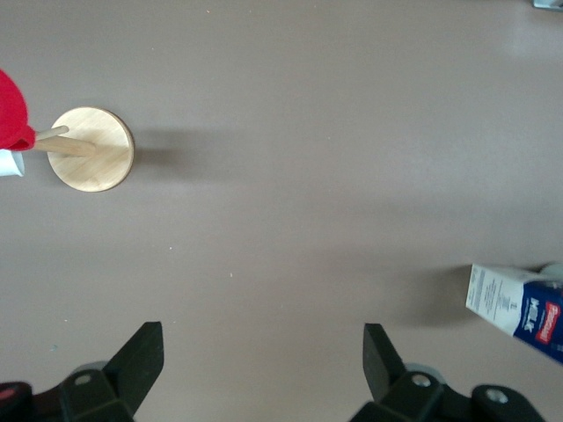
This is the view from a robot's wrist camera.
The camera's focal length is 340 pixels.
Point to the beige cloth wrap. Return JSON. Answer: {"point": null}
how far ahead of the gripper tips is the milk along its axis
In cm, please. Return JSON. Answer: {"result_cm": 26.3}
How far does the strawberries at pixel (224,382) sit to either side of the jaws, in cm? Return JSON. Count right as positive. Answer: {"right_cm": null}
